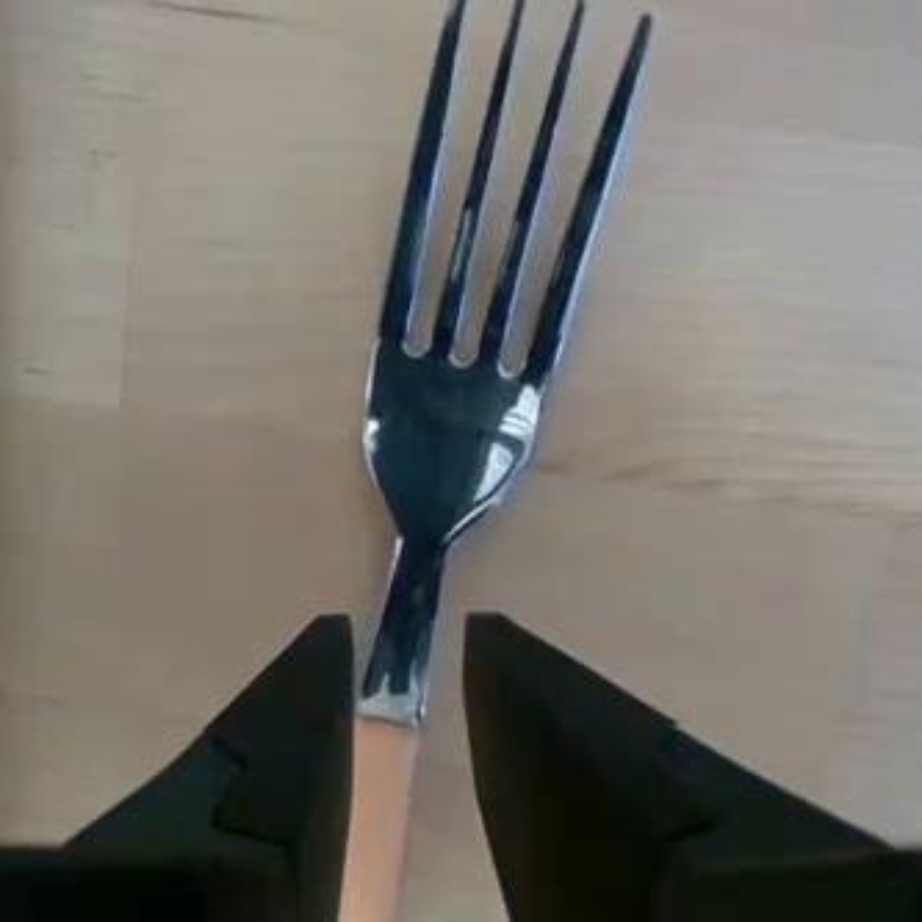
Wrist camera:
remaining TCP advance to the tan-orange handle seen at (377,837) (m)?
0.006 meters
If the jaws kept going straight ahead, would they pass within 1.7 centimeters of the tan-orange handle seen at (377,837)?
no
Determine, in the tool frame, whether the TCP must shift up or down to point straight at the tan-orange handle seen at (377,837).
down
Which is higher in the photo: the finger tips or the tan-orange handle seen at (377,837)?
the finger tips
